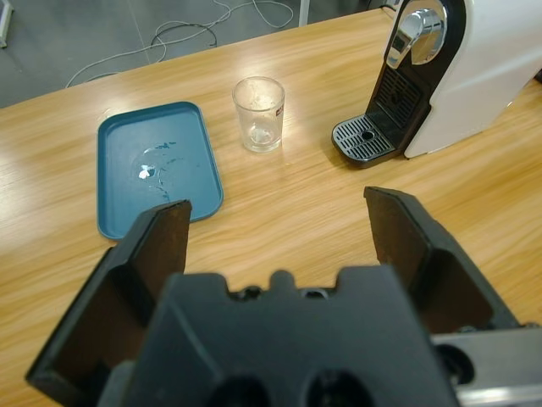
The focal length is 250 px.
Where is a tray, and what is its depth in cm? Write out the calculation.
Location: (155, 153)
Edge pixels: (97, 181), (212, 154)
Span in pixels = √((212 - 97)² + (181 - 154)²) = 118 px
Actual span ≈ 17.2 cm
Depth = focal length × actual span / span in pixels = 250 × 17.2 / 118 = 36.4 cm
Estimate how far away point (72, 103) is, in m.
0.45
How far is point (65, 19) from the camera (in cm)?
202.1
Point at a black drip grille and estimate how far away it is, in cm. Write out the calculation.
Location: (398, 97)
Edge pixels: (384, 109), (407, 81)
Span in pixels = √((407 - 384)² + (109 - 81)²) = 36 px
Actual span ≈ 5.0 cm
Depth = focal length × actual span / span in pixels = 250 × 5.0 / 36 = 34.7 cm
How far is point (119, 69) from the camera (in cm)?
168.0
